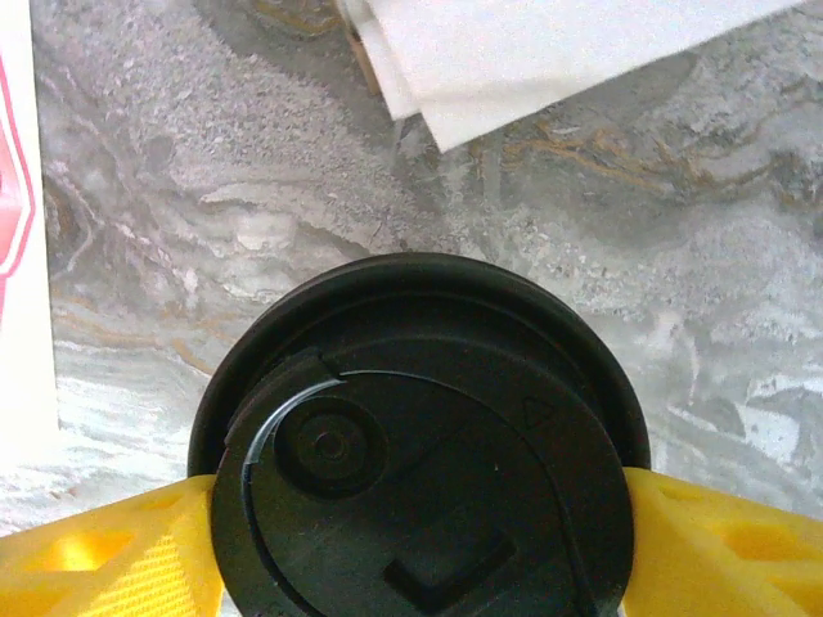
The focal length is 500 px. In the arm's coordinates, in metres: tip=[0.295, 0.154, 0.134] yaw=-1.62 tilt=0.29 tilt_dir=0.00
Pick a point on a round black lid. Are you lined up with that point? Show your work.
Round black lid: pixel (425, 438)
Going straight down, the gripper lands at: (418, 499)
Error right in the image ≈ 0.001 m
Error up in the image ≈ 0.016 m
Image right, in the arm's axes = (cos(yaw), sin(yaw)) = (cos(-1.62), sin(-1.62)) = (-0.049, -0.999)
Image up, in the arm's axes = (-sin(yaw), cos(yaw)) = (0.999, -0.049)
Move = error right · image right + error up · image up = 0.001 · (-0.049, -0.999) + 0.016 · (0.999, -0.049) = (0.016, -0.002) m
New position = tip + move = (0.295, 0.154) + (0.016, -0.002) = (0.311, 0.152) m
Length of the move = √(0.016² + (-0.002)²) = 0.016 m
Lined up (within 0.02 m)? 0.016 < 0.02, so yes
